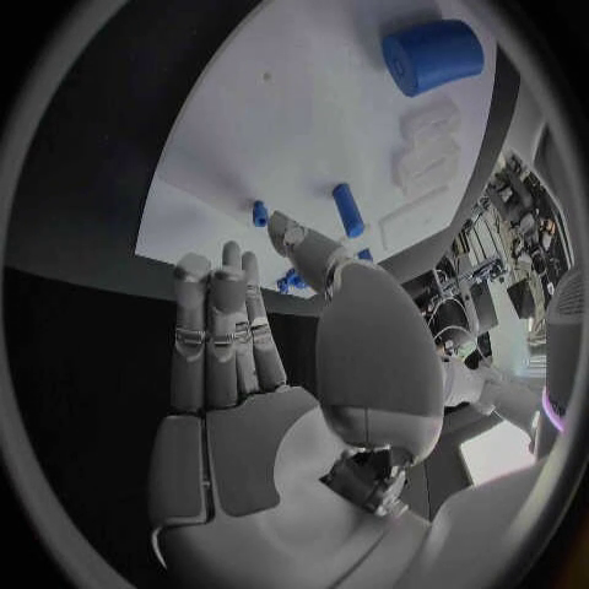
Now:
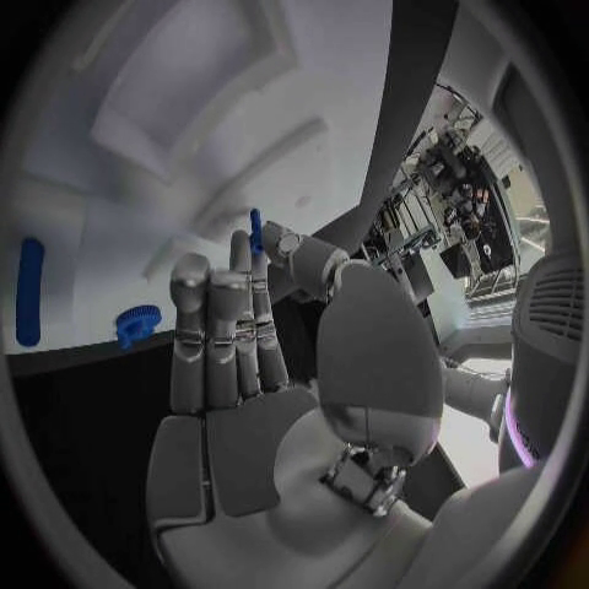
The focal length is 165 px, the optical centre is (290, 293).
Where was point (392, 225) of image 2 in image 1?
[462, 250]
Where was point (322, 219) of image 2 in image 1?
[426, 234]
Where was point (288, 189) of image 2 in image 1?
[424, 215]
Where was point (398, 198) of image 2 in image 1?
[468, 223]
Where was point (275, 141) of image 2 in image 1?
[429, 193]
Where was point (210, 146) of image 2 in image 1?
[411, 190]
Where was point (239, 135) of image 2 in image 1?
[420, 189]
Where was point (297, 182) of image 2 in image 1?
[428, 212]
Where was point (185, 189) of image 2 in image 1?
[393, 203]
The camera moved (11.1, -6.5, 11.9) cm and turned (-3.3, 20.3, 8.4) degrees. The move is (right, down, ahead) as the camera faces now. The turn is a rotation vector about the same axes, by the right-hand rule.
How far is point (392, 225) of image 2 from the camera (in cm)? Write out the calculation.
In image 1: (462, 250)
Lens distortion: too large to triangulate
Estimated depth ≈ 118.9 cm
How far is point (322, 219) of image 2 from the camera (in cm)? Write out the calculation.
In image 1: (426, 234)
Lens distortion: too large to triangulate
Estimated depth ≈ 20.9 cm
